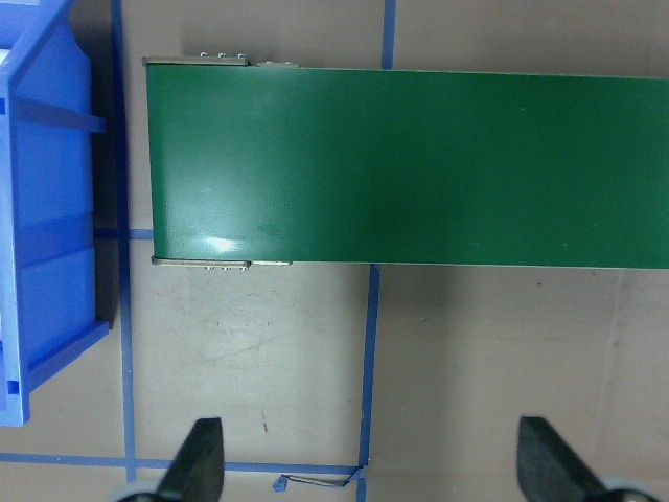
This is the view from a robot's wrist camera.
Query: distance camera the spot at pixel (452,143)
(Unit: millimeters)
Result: It's 380 mm away.
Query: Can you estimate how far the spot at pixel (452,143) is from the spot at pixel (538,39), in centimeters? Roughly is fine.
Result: approx 15 cm
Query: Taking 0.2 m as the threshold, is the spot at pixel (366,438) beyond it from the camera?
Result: yes
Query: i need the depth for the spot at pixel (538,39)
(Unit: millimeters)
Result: Maybe 432 mm.
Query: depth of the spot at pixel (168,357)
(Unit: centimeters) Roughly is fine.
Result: I'd estimate 48 cm.
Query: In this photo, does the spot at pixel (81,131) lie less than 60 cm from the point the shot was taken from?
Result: yes
